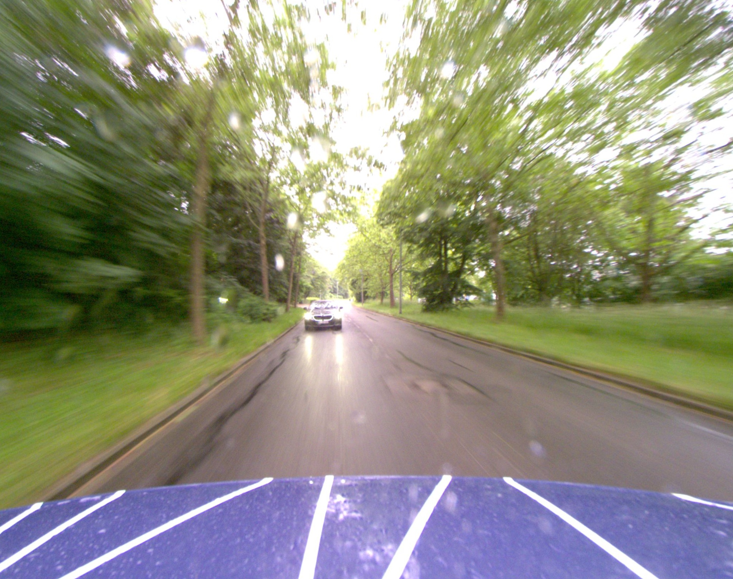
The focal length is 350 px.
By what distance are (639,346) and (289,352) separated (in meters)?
9.64

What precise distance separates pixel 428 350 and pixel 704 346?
20.3 feet

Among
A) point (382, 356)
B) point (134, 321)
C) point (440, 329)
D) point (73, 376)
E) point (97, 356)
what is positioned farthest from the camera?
point (440, 329)

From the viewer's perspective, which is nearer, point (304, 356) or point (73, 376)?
point (73, 376)

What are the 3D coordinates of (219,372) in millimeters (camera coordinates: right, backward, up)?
(-3057, -6822, -1705)

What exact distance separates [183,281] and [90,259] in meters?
2.71

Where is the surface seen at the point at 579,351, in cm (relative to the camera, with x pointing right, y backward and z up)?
(505, -895, -151)

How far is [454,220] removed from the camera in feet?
93.9

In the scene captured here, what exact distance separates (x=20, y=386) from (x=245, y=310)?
13270 mm

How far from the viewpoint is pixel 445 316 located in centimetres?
2280

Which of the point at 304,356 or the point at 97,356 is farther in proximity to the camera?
the point at 304,356

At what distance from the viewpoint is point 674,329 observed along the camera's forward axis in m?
9.57

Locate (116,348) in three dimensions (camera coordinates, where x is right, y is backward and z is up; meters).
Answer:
(-6.23, -7.97, -1.45)

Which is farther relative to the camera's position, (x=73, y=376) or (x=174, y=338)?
(x=174, y=338)

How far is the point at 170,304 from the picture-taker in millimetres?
13576

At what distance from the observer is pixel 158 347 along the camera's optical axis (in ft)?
30.4

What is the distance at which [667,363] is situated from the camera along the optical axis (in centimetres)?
819

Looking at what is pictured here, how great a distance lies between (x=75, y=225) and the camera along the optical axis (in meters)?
7.84

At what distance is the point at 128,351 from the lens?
8058mm

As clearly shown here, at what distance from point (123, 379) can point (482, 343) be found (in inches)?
408

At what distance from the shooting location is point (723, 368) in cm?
748

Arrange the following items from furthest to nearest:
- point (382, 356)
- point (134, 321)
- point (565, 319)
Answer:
point (565, 319)
point (134, 321)
point (382, 356)

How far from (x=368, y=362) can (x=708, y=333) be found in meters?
7.74
